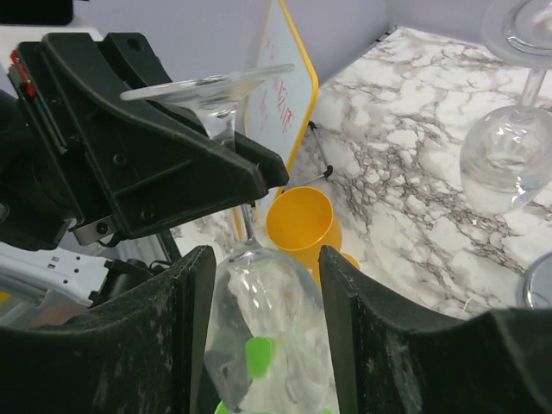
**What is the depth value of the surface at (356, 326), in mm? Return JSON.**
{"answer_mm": 75}

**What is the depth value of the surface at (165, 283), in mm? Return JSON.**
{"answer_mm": 99}

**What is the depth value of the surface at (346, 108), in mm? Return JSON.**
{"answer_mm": 706}

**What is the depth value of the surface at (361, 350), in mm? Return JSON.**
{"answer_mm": 71}

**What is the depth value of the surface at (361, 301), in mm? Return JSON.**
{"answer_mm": 83}

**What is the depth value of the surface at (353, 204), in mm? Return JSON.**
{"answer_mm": 566}

